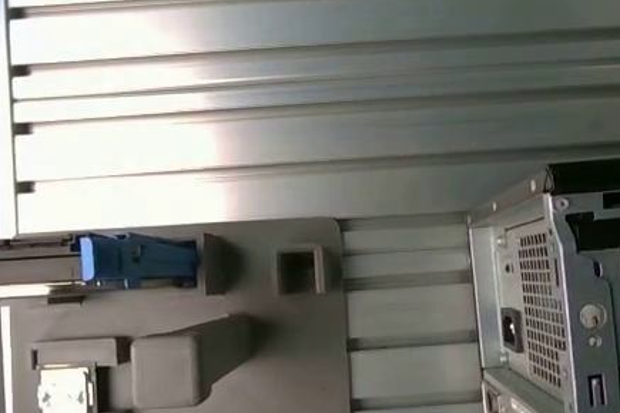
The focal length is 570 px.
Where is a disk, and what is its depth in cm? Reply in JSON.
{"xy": [4, 264], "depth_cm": 21.9}
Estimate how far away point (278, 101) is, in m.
0.380
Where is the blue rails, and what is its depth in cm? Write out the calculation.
Pixel: (134, 261)
Edges: (137, 234), (137, 288)
Span in pixels = 288 - 234 = 54 px
Real span ~ 2.4 cm
Depth = focal length * real span / span in pixels = 570 * 2.4 / 54 = 25.3 cm
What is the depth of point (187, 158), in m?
0.378
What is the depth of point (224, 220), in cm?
37.6
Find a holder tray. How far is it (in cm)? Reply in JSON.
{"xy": [305, 389], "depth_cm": 36.7}
